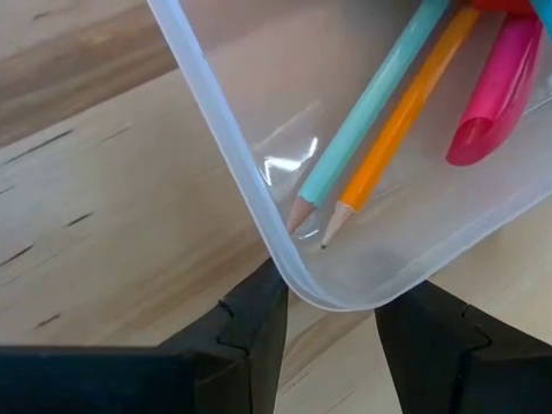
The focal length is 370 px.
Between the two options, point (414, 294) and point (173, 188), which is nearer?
point (414, 294)

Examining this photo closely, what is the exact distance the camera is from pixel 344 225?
12.4 cm

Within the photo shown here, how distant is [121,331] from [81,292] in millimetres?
15

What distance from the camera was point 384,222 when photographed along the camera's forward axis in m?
0.128

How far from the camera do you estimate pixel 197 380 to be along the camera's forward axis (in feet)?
0.117

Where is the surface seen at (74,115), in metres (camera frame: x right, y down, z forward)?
(-0.054, -0.025, 0.104)

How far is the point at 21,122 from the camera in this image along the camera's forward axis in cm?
10.1

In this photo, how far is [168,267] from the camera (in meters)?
0.113

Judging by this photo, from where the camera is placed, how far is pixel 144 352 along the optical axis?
0.118ft

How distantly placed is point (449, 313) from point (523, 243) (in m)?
0.109

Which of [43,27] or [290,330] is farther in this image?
[290,330]

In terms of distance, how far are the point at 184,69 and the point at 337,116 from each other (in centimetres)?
4.8

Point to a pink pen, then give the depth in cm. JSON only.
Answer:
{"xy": [495, 93], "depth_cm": 10.6}

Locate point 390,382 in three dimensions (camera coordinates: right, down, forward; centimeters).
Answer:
(4.3, 6.6, 13.7)

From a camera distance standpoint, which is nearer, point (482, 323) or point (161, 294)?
point (482, 323)

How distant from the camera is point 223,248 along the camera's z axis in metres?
0.117

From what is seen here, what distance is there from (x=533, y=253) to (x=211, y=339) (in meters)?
0.151

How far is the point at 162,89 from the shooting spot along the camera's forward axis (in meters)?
0.108
